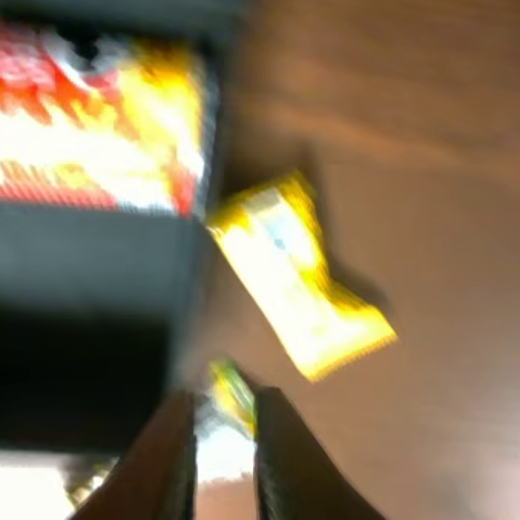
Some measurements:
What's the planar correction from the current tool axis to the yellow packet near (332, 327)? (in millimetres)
right by 59 millimetres; down by 80 millimetres
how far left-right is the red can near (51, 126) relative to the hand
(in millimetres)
left by 62 millimetres
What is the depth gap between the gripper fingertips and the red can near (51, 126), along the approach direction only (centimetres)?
around 10.9 centimetres
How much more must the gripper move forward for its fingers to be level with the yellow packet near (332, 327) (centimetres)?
around 15.0 centimetres
